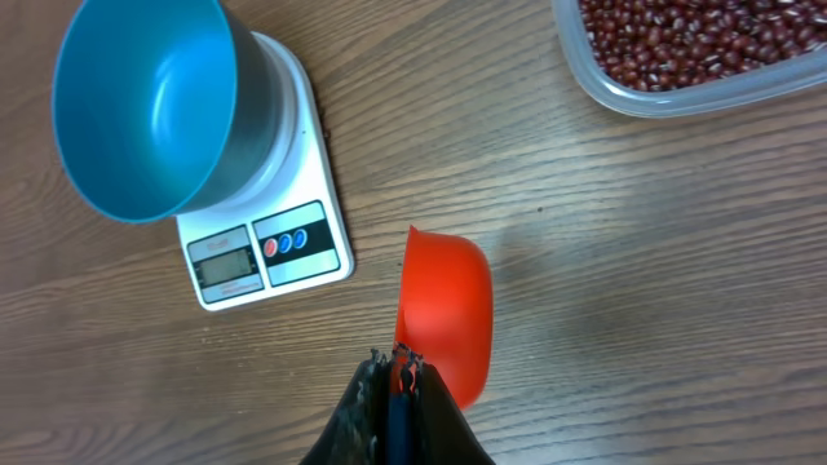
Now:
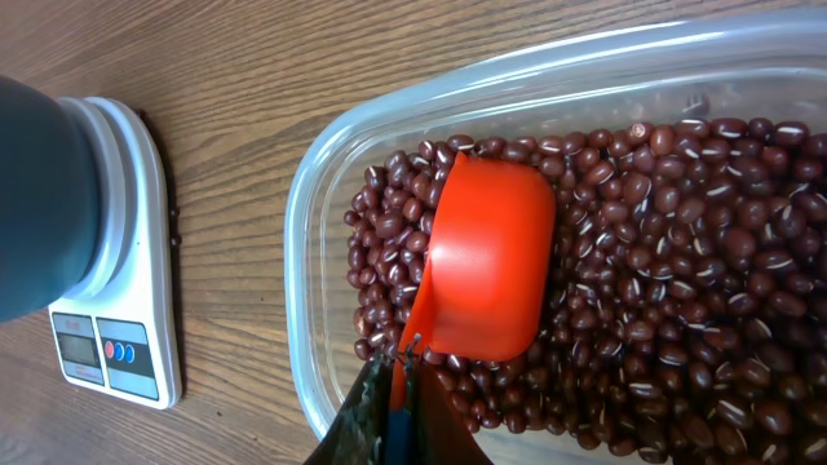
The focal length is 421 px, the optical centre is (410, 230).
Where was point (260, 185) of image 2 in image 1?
[416, 59]
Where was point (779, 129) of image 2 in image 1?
out of view
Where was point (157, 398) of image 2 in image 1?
[337, 268]
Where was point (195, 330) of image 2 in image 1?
[359, 203]
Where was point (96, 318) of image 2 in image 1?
[252, 223]
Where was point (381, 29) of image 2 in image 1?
out of view
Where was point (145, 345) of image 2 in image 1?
[322, 220]
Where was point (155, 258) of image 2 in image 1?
[320, 144]
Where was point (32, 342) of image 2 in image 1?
[132, 311]
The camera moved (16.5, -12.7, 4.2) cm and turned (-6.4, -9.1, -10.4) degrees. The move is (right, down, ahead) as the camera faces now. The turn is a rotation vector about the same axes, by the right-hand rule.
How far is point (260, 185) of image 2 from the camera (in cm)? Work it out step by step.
Match in image 1: (416, 59)
Lens distortion: small
With the camera's turn undone = (416, 59) rotated by (6.4, 9.1, 10.4) degrees = (523, 8)
Parallax in x = 523 - 260 = 263 px
Pixels from centre = 523 - 410 = 113 px
Depth = (focal length · move right - pixels from centre · move ahead) / parallax = (421 · 16.5 - 113 · 4.2) / 263 = (6946.5 - 474.6) / 263 = 6471.9 / 263 = 24.6 cm
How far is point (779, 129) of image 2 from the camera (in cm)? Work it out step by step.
Match in image 1: out of view, so can't triangulate
Depth by eye ≈ 9.5 cm
